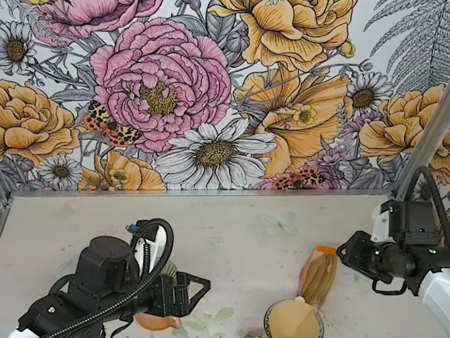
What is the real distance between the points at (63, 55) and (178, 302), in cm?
67.1
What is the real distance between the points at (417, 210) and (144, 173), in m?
0.775
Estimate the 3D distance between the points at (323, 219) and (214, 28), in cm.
60.4
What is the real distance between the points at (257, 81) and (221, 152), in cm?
22.9
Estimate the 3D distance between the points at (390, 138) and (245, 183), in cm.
41.4
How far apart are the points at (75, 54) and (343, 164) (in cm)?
78.4
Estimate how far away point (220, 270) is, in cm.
107.9
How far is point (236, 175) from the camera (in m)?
1.246
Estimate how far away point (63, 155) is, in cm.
119.1
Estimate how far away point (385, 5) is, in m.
0.892
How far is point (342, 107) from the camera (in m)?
1.078
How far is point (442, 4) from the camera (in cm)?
89.1
